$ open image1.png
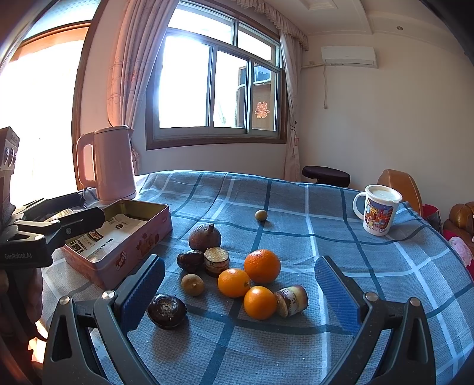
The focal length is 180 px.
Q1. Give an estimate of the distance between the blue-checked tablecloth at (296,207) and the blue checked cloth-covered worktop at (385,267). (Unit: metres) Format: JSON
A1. {"estimate_m": 0.26}

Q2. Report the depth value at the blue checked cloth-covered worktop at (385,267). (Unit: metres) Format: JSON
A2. {"estimate_m": 0.23}

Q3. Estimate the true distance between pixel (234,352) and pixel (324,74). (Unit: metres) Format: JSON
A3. {"estimate_m": 2.91}

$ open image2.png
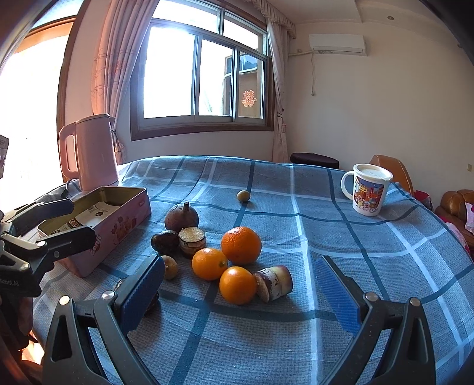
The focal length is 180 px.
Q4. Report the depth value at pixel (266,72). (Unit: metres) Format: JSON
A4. {"estimate_m": 1.93}

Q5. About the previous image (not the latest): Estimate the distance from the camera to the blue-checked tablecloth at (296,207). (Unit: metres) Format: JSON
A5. {"estimate_m": 0.44}

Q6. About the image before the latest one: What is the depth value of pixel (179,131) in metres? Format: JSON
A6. {"estimate_m": 1.35}

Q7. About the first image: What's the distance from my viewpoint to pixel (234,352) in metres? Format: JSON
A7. {"estimate_m": 0.13}

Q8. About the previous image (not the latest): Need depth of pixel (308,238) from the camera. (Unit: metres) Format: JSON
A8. {"estimate_m": 0.33}

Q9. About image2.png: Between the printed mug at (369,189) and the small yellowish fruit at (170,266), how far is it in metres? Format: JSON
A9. {"estimate_m": 0.38}

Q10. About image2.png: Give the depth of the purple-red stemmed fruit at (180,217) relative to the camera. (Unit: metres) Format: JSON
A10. {"estimate_m": 0.24}

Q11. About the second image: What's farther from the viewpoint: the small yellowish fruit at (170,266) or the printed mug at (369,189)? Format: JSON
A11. {"estimate": "printed mug"}

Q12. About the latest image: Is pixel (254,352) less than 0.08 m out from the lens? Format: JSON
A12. {"estimate": false}

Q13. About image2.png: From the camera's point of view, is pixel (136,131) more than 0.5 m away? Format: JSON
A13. {"estimate": true}

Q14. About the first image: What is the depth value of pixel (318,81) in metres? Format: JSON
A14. {"estimate_m": 1.99}

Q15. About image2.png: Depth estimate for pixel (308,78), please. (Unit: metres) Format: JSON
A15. {"estimate_m": 1.98}

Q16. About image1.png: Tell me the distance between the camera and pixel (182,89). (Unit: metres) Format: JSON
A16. {"estimate_m": 1.26}

